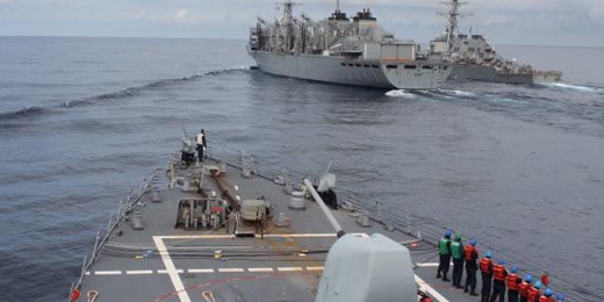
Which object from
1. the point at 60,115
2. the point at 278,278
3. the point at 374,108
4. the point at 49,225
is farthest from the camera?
the point at 374,108

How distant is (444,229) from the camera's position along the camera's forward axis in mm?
31714

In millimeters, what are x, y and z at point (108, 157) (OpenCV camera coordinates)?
(-13188, 435, 46064)

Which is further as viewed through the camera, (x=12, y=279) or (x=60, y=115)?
(x=60, y=115)

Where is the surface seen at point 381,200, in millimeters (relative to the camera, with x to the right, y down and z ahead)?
(4303, 2669, 36533)

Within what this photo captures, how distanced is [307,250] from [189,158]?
43.9 feet

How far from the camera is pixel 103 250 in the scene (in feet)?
59.6

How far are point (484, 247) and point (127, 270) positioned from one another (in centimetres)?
1768

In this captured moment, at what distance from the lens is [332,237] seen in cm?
1969

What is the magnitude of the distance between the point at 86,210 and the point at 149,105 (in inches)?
1718

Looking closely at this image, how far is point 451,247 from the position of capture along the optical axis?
651 inches

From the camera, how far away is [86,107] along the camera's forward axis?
70.9 metres

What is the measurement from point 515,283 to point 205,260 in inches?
303

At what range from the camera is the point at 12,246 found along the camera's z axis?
91.4ft

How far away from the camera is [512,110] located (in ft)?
247

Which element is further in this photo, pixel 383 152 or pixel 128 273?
pixel 383 152

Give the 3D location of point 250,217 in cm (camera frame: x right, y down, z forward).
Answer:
(-152, 197, 1992)

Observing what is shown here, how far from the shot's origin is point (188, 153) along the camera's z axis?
30.5 m

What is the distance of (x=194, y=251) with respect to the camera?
1806 cm

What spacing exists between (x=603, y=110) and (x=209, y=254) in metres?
67.8

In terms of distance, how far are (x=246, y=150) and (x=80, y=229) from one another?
794 inches

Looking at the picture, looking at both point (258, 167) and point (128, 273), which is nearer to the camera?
point (128, 273)

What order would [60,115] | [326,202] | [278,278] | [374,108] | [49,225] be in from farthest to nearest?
[374,108] > [60,115] > [49,225] > [326,202] > [278,278]
